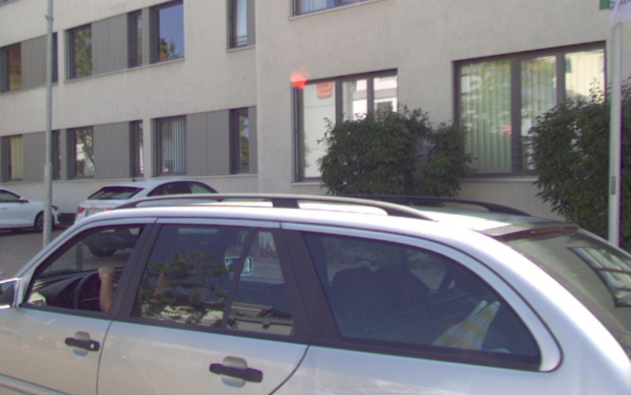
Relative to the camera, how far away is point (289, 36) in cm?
1351

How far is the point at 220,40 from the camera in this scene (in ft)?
58.8

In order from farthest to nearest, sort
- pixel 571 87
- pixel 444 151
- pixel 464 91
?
pixel 464 91 > pixel 571 87 > pixel 444 151

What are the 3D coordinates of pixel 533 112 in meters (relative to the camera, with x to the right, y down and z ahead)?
(3.52, -1.35, 11.48)

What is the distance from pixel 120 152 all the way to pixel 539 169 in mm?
14010

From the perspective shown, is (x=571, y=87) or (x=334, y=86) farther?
(x=334, y=86)

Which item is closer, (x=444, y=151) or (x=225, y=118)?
(x=444, y=151)

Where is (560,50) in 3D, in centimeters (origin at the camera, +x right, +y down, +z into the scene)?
(376, -223, 1095)

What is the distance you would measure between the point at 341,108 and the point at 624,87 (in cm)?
576

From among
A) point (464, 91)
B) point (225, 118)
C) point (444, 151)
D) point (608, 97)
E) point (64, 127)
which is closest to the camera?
point (608, 97)

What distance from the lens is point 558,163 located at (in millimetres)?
9288

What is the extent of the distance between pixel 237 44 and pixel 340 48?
19.2 feet

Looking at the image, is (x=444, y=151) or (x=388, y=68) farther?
(x=388, y=68)

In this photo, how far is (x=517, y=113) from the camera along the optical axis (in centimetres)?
1130

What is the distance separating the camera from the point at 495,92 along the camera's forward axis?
11.8m

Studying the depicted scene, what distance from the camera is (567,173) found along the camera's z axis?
920 cm

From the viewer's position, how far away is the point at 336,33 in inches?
507

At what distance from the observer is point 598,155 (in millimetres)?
8857

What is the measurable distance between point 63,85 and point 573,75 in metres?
16.6

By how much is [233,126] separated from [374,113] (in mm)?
6324

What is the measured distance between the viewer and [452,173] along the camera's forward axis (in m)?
10.3

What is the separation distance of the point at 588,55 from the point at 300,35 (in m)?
5.17

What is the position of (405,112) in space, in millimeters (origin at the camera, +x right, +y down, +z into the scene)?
(1539, -1458, 12020)
